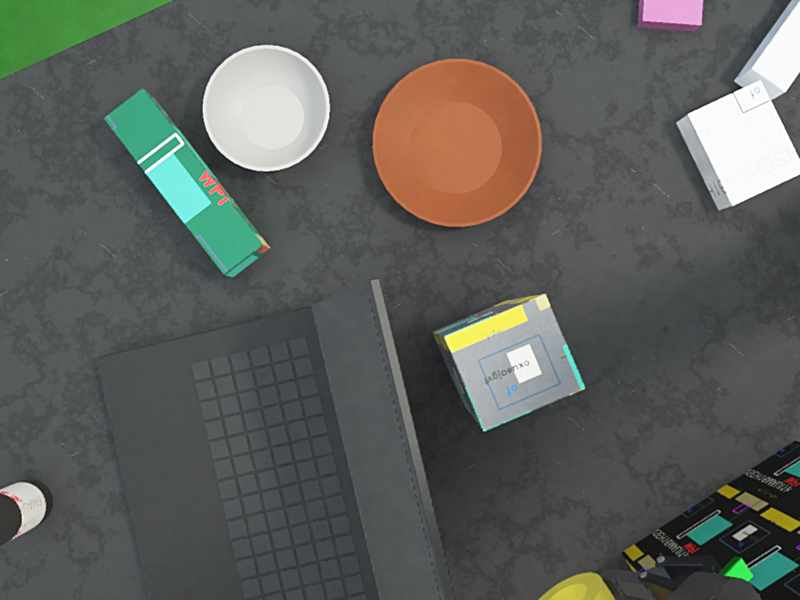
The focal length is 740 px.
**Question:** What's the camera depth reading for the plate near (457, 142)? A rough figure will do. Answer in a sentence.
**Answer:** From where the picture was taken, the plate near (457, 142) is about 28 inches away.

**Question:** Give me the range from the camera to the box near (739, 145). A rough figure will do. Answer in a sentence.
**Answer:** From the viewpoint of this photo, the box near (739, 145) is 27 inches away.

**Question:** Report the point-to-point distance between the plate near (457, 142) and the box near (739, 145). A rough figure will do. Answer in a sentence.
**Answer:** The Euclidean distance from the plate near (457, 142) to the box near (739, 145) measures 10 inches.

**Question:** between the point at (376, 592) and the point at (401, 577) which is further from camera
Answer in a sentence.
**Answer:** Seen from the camera, of the point at (376, 592) and the point at (401, 577) the further one is the point at (376, 592).

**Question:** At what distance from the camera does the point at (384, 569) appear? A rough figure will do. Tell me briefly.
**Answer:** The depth of the point at (384, 569) is 26 inches.

